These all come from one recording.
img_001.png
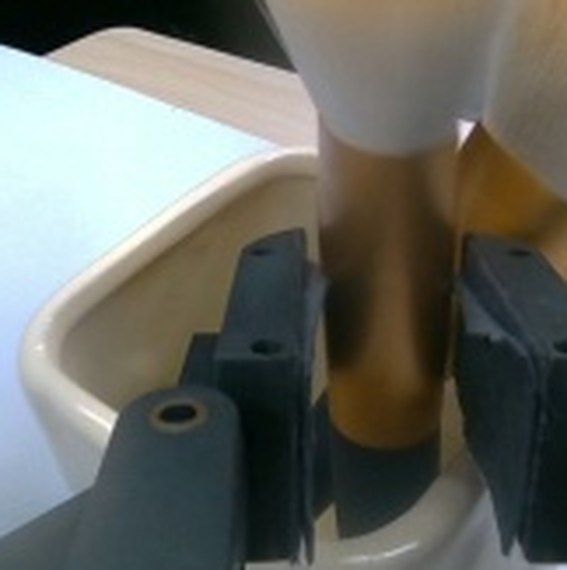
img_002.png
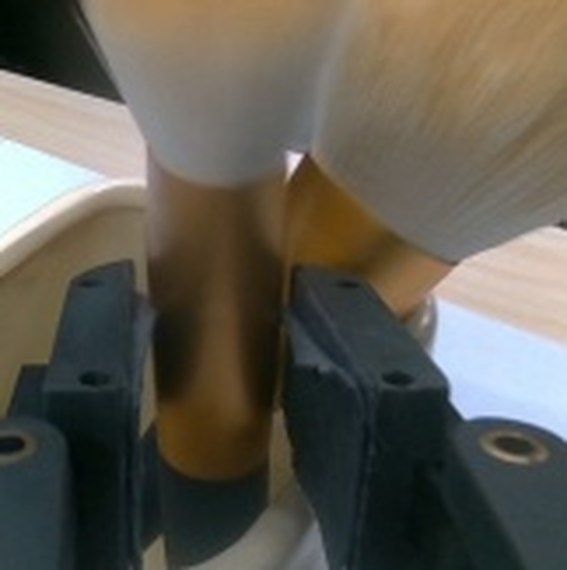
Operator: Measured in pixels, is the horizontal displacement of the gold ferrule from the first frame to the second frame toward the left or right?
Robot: left
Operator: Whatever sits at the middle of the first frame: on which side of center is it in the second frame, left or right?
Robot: left
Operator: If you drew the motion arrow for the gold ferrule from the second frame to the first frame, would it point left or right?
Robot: right
